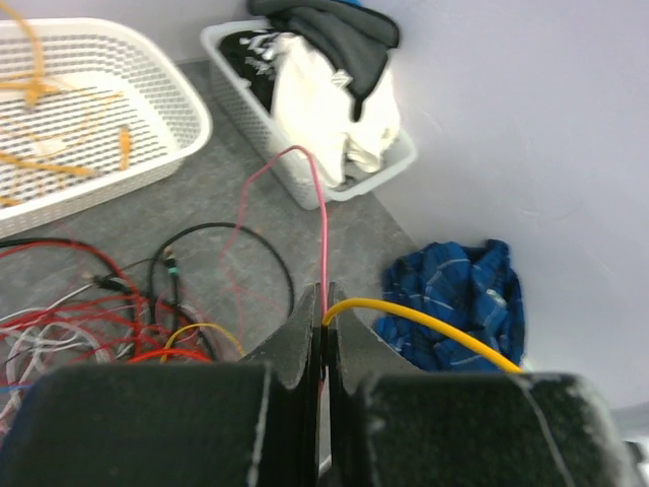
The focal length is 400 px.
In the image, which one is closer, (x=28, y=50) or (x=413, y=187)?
(x=28, y=50)

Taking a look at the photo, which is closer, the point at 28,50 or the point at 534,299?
the point at 28,50

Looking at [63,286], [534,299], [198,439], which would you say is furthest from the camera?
[534,299]

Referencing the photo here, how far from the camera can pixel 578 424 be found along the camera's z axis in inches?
1.22

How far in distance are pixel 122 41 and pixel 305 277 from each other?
42.8 centimetres

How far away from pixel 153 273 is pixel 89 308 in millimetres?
82

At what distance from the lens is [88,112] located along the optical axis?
1.814 feet

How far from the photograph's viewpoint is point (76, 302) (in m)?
0.441

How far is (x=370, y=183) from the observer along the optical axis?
24.52 inches

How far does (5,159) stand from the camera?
1.545 ft

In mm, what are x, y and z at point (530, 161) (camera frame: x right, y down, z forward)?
(311, -129, 613)

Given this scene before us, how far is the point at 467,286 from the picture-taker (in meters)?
0.643

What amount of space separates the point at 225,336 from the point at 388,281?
28.9cm

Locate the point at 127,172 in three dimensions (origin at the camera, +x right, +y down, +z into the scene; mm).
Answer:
(-232, -82, 452)

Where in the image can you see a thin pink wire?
[323, 218]

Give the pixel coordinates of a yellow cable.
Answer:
[404, 310]

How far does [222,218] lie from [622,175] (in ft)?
1.866

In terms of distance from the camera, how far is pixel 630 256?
58.1 centimetres

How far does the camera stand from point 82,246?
471 millimetres
